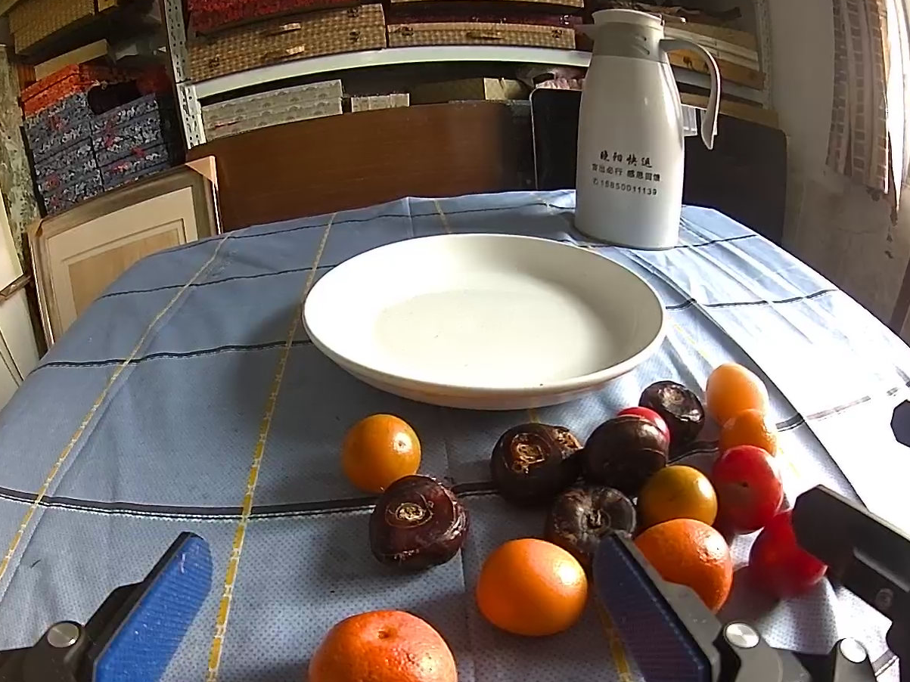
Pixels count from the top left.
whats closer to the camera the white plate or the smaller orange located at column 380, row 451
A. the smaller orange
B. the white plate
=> A.
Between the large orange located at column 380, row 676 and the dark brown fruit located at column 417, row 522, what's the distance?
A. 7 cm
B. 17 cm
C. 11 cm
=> A.
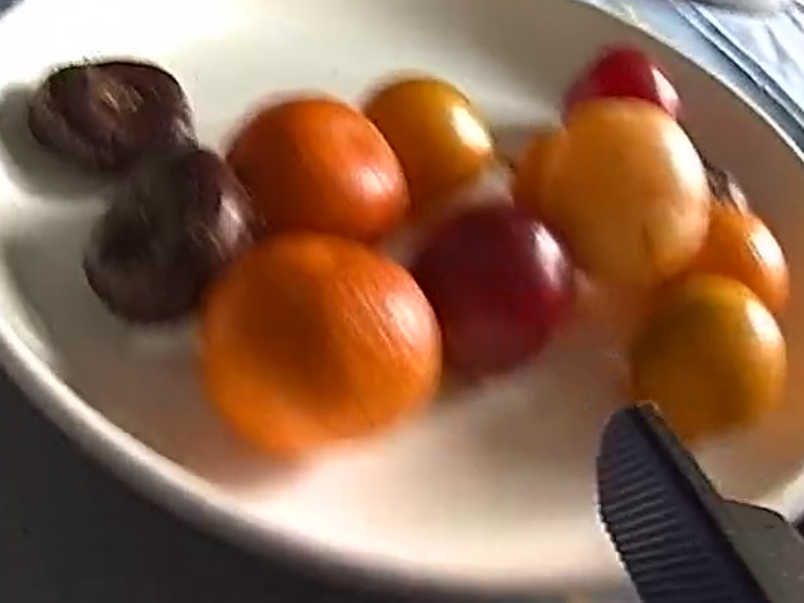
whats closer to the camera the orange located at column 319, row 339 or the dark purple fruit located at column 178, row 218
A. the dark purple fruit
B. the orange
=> B.
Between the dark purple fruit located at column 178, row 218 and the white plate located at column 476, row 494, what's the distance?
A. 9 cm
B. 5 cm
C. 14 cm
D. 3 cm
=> A.
